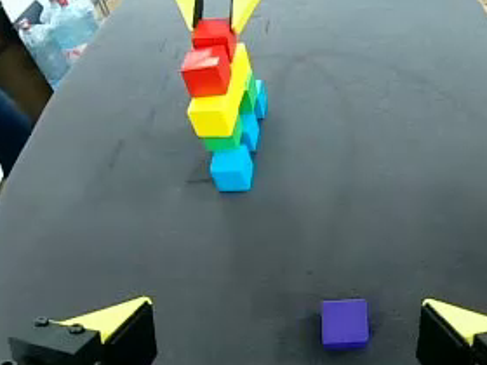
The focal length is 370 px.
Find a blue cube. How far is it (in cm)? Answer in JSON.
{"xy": [230, 167], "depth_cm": 31.7}
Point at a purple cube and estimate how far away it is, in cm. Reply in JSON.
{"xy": [343, 315], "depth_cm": 22.9}
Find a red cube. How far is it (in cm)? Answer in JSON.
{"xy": [204, 68], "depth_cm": 26.5}
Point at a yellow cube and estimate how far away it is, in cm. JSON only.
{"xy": [211, 115], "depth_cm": 28.1}
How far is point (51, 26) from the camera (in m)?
1.670
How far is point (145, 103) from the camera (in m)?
0.439
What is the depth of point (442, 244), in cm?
27.9
